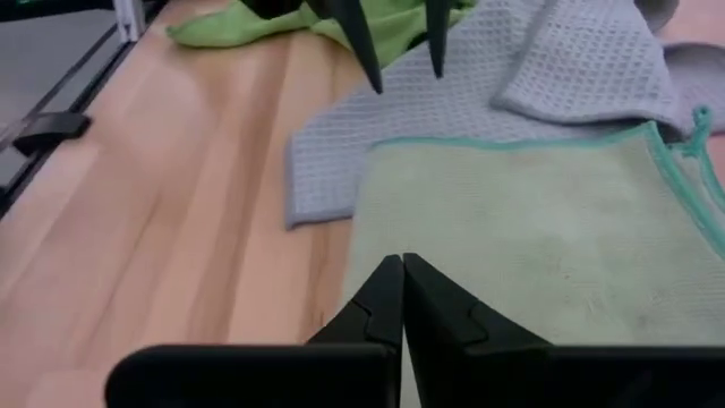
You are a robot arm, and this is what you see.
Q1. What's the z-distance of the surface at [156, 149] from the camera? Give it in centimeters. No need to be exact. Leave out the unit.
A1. 28

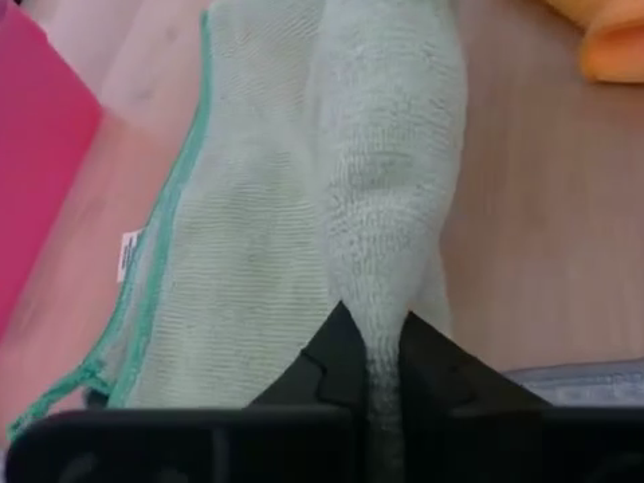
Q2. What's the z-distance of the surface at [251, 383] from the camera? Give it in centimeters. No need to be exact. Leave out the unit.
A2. 15

